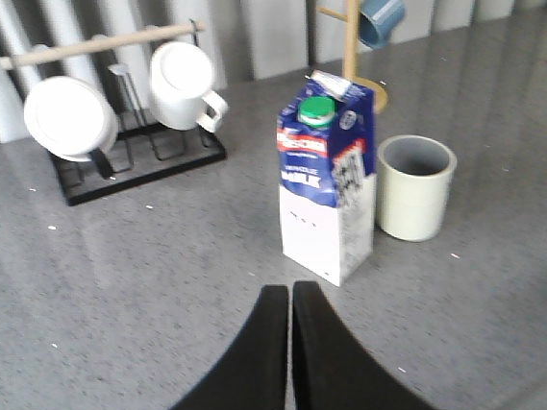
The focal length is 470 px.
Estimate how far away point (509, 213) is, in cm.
58.8
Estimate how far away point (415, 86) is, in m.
0.84
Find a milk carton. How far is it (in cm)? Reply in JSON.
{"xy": [327, 153], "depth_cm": 40.8}
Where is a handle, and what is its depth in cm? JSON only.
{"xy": [210, 123], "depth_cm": 64.2}
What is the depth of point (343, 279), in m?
0.51
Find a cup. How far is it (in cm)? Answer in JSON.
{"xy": [417, 166], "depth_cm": 57.1}
